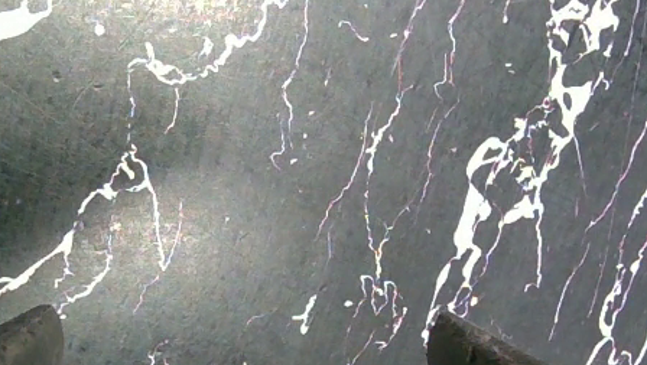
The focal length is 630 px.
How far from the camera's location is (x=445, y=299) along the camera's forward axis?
0.28m

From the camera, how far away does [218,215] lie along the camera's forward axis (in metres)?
0.20

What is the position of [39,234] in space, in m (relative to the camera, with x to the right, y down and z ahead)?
(-0.081, 0.014, 0.169)

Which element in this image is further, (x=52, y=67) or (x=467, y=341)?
(x=52, y=67)

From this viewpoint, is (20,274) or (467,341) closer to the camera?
(467,341)

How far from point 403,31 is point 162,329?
5.14 inches

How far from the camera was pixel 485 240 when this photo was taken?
11.01 inches

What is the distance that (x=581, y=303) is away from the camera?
0.34 m

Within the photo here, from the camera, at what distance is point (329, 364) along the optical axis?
24.7cm

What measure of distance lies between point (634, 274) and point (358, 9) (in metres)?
0.24

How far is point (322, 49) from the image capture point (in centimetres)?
20.8

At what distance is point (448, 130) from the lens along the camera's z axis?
24.9cm

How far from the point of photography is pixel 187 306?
0.665 ft

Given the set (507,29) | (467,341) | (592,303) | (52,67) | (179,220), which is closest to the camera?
(467,341)

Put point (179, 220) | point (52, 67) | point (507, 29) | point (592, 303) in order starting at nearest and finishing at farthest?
1. point (52, 67)
2. point (179, 220)
3. point (507, 29)
4. point (592, 303)

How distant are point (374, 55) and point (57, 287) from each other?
12.9 cm

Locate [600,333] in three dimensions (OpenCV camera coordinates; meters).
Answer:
(0.153, 0.085, 0.358)

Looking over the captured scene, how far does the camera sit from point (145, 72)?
17.6 centimetres

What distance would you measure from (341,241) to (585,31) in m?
0.14

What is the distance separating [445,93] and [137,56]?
0.389 ft

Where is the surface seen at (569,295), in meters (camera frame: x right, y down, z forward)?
(0.125, 0.058, 0.329)

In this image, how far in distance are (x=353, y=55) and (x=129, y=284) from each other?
10.5cm

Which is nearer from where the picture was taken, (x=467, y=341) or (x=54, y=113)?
(x=467, y=341)
